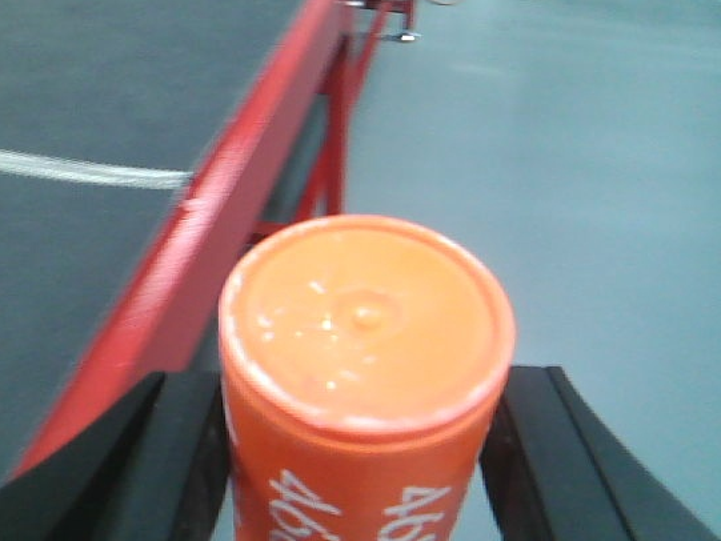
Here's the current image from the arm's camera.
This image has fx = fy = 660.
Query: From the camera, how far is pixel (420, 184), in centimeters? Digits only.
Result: 191.0
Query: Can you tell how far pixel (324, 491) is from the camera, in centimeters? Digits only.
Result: 9.6
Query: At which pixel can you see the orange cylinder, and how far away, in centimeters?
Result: (367, 388), 9.3 cm
